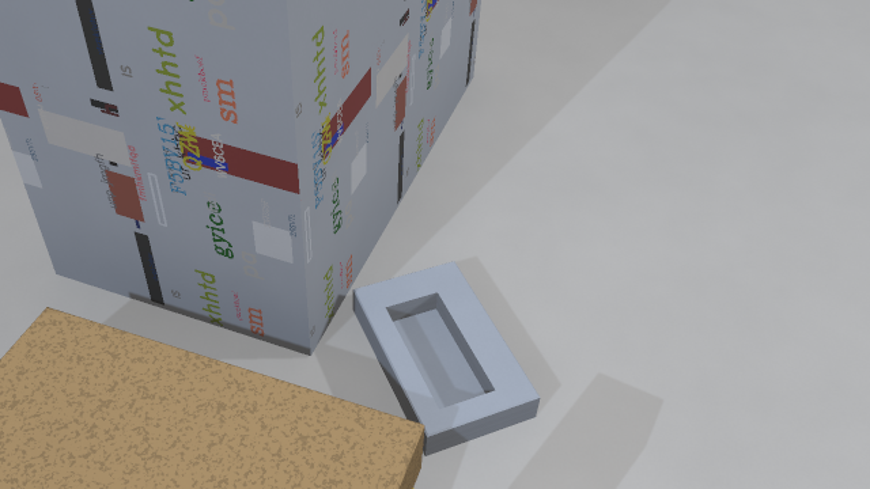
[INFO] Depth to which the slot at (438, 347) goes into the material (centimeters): 0.9
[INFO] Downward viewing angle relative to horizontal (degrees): 44
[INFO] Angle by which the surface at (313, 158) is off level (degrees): 90
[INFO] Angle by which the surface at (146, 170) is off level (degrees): 90
